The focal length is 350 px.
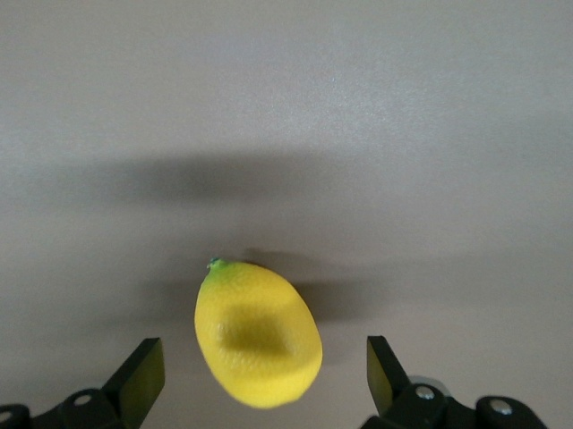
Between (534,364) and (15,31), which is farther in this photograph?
(534,364)

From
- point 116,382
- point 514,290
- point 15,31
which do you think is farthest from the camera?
point 514,290

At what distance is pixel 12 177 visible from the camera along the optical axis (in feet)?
0.704

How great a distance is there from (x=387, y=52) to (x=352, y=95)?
0.101ft

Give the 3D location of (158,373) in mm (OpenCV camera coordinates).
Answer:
(-55, 66, 143)

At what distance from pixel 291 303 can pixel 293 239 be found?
0.042 metres

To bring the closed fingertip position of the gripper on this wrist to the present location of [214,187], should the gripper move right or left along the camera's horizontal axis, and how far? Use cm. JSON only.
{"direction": "left", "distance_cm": 3.5}

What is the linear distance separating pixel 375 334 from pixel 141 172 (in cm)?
18.5

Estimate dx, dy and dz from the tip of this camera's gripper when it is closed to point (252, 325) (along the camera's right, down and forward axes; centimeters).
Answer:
(-0.8, -0.3, 1.6)

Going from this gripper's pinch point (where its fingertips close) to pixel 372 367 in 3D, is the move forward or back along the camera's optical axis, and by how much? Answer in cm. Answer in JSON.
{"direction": "back", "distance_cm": 2.6}

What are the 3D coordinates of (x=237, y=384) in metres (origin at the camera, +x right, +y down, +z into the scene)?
(-0.027, 0.090, 0.182)

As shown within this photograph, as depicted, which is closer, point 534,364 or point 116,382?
point 116,382

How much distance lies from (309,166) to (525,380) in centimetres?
21.2

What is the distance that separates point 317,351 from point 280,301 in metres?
0.035

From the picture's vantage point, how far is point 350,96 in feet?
0.667

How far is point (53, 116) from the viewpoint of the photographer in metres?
0.207

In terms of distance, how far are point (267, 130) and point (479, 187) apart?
0.135 m

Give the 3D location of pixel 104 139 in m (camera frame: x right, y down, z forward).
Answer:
(-0.112, -0.046, 0.210)

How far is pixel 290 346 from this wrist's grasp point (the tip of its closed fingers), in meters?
0.023

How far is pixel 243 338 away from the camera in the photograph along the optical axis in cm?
17.8

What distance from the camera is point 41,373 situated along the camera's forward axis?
0.241 m

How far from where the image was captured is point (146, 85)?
0.203 metres

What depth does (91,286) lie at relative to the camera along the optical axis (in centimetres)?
22.8

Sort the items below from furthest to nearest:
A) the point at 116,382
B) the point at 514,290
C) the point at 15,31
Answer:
1. the point at 514,290
2. the point at 15,31
3. the point at 116,382

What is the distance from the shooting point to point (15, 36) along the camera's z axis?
19.8cm

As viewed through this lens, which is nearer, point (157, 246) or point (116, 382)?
point (116, 382)

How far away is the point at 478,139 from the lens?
0.680 feet
